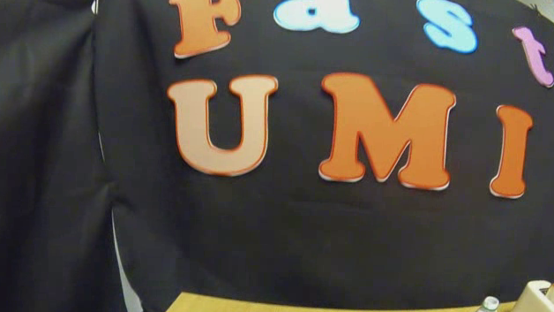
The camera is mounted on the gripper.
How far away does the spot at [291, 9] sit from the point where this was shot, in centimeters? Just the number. 70.8
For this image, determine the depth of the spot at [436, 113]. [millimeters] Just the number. 644
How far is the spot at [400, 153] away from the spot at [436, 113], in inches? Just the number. 6.3
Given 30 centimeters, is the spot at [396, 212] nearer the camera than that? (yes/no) no
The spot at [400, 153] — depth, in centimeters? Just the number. 66.9
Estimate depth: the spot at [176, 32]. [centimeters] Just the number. 79.1
